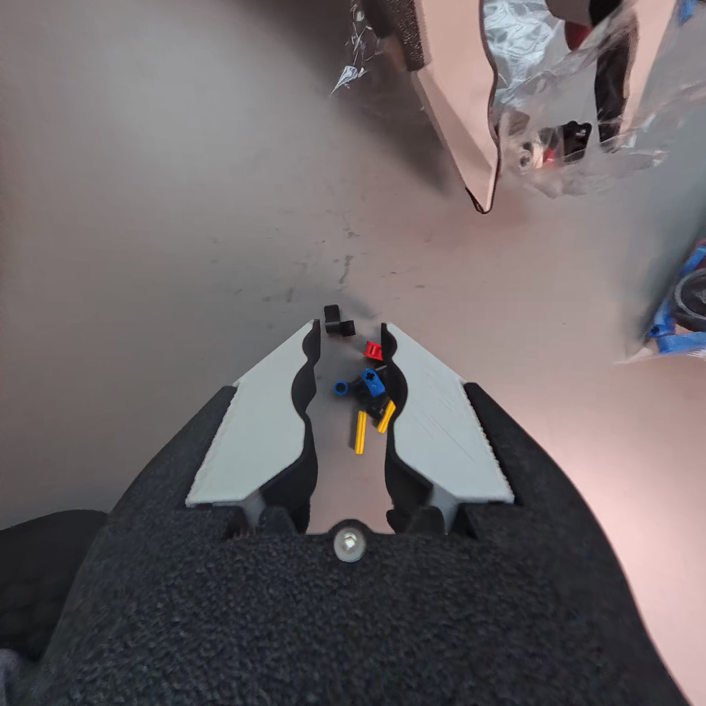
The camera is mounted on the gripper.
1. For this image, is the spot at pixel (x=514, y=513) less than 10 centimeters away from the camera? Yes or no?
yes
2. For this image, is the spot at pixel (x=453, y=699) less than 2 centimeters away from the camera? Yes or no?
no
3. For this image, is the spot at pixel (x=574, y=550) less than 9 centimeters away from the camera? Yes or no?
yes
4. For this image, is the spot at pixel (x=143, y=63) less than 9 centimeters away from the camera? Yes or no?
no
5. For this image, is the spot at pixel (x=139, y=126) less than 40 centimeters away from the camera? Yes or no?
yes
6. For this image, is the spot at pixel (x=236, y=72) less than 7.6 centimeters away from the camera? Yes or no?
no
